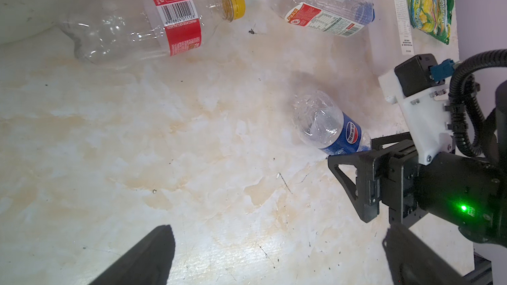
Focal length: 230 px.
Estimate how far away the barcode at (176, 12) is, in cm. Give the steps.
Physical size ≈ 2.7 cm
Opposite edges: (164, 15), (194, 8)
Size in pixels = √((194 − 164)² + (15 − 8)²) = 31 px
Depth = focal length × physical size / size in pixels = 230 × 2.7 / 31 = 20.0 cm
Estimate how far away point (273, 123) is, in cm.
30.2
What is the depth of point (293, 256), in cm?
30.0
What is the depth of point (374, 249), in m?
0.373
